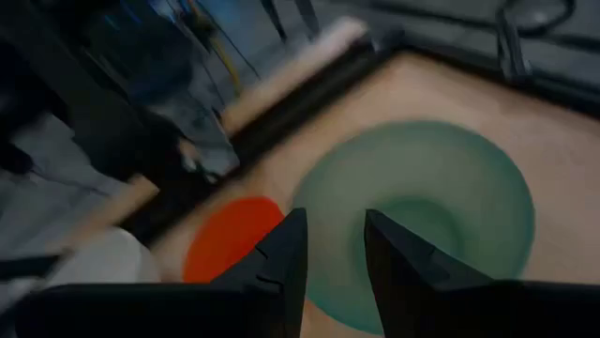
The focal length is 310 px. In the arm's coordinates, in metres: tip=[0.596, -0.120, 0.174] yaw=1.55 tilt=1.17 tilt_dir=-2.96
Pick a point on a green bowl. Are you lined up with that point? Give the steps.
Green bowl: at (422, 207)
Going straight down, the gripper lands: below the picture
Offset right in the picture ~ 0.031 m
Offset up in the picture ~ 0.108 m
Picture right, in the arm's axes = (cos(yaw), sin(yaw)) = (cos(1.55), sin(1.55)) = (0.021, 1.000)
Picture up, in the arm's axes = (-sin(yaw), cos(yaw)) = (-1.000, 0.021)
Move = offset right * picture right + offset up * picture up = 0.031 * (0.021, 1.000) + 0.108 * (-1.000, 0.021) = (-0.107, 0.033) m
Target = tip + move = (0.596, -0.120) + (-0.107, 0.033) = (0.489, -0.087) m
Length of the move = sqrt((-0.107)**2 + 0.033**2) = 0.112 m
Lined up (within 0.02 m)? 0.112 >= 0.02, so no
